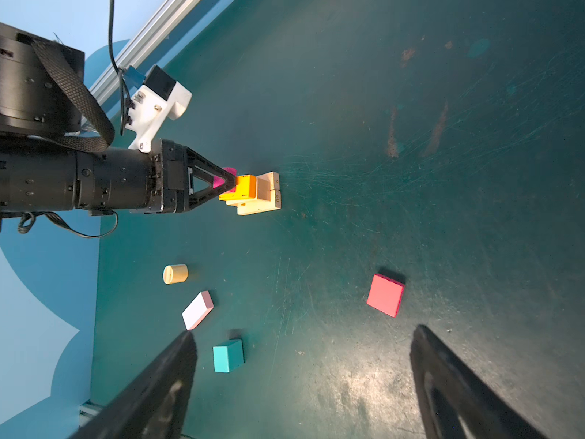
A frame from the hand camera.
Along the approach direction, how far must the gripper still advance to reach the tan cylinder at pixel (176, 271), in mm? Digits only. 280
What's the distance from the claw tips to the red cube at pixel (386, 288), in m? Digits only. 0.188
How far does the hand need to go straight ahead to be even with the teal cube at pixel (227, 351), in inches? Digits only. 6.2
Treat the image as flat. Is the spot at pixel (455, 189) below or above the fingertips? above
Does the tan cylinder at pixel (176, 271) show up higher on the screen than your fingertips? yes
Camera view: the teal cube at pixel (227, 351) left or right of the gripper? left
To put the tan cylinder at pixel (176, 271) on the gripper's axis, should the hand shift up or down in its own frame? down
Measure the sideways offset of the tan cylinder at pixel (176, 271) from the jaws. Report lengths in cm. left 21.2
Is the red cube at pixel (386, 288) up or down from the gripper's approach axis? down
